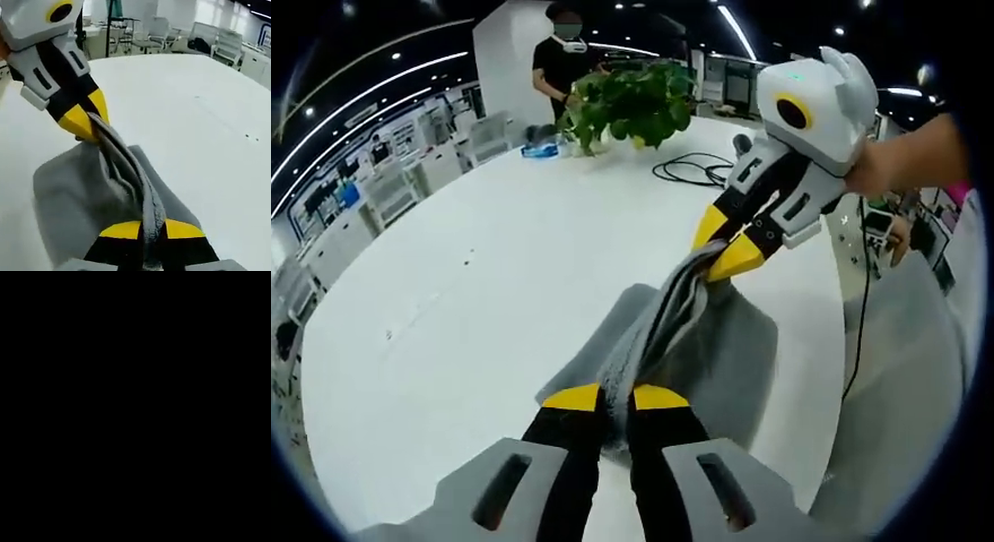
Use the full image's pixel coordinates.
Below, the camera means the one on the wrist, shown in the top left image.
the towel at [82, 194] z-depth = 0.222 m
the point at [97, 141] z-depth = 0.181 m
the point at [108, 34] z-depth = 1.713 m
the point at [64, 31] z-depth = 0.154 m
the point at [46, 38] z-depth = 0.141 m
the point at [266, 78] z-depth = 1.934 m
